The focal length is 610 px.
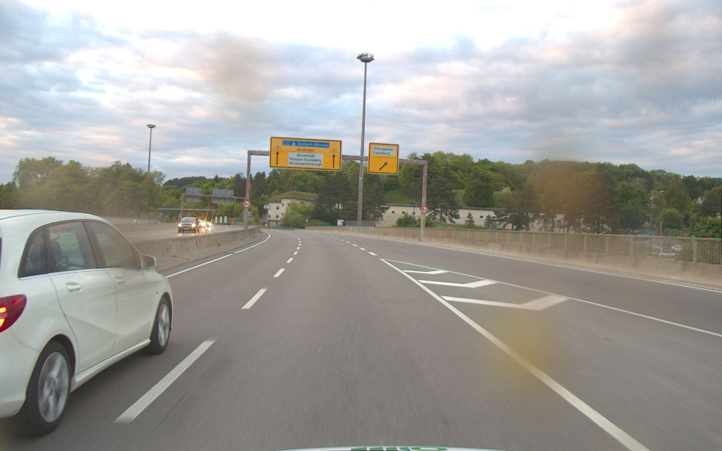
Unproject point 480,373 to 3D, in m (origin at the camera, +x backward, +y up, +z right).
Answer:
(-6.34, -1.50, 1.18)

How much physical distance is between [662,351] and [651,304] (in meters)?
4.76

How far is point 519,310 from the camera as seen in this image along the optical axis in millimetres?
10799

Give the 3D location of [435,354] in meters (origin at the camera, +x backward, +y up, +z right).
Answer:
(-7.19, -1.50, 0.81)

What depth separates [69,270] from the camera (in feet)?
15.5

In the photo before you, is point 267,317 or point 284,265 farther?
point 284,265

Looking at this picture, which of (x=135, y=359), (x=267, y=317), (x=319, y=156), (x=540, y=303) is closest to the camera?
(x=135, y=359)

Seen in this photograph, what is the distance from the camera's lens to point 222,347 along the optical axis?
24.4 ft

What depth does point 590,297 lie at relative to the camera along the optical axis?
505 inches

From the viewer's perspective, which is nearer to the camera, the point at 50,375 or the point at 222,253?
the point at 50,375

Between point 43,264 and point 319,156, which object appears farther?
point 319,156

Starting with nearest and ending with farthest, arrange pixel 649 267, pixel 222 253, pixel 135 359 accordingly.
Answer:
pixel 135 359, pixel 649 267, pixel 222 253

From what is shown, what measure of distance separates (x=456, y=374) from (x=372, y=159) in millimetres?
43711

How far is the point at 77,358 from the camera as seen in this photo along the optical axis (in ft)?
15.2

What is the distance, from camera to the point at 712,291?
47.1 feet

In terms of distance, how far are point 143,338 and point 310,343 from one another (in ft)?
7.27

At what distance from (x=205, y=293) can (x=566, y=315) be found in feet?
23.7

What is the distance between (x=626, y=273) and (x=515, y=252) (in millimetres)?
10669

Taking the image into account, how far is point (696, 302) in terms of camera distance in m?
12.4

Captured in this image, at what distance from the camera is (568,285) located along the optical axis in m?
15.5

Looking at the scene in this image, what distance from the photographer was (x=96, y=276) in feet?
18.0

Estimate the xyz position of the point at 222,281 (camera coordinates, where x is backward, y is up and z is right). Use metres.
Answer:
(-15.09, -1.41, -3.60)

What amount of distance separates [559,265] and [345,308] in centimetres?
1404
